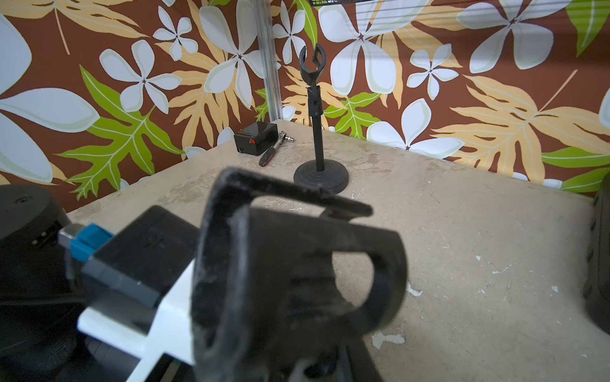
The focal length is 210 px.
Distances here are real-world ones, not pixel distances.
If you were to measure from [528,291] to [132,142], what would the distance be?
0.746m

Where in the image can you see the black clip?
[297,264]

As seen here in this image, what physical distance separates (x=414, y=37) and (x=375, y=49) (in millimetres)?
84

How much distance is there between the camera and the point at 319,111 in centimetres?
35.7

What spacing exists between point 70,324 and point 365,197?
369 millimetres

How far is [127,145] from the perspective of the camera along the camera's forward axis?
502mm

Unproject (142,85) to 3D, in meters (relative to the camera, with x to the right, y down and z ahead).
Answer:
(-0.370, -0.224, 0.489)

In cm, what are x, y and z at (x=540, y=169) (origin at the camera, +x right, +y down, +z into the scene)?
(45.2, -3.8, 40.7)

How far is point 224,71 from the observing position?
62.1 cm

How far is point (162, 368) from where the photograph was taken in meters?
0.090

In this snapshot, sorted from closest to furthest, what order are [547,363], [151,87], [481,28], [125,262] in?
[125,262]
[547,363]
[481,28]
[151,87]

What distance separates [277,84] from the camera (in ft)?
2.439

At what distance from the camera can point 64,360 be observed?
4.62 inches

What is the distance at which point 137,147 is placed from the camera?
0.519 meters

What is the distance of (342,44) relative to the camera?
21.44 inches

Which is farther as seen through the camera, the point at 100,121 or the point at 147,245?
the point at 100,121

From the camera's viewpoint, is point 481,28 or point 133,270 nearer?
point 133,270

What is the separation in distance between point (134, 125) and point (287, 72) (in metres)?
0.455
